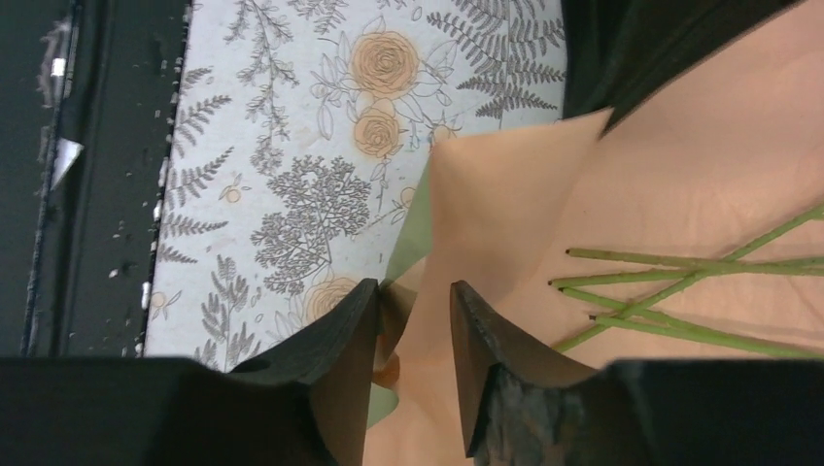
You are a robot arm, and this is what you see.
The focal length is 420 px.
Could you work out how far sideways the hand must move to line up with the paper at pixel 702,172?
From here, 6.9 inches right.

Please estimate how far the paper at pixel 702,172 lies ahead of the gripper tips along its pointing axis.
Approximately 4.4 inches.

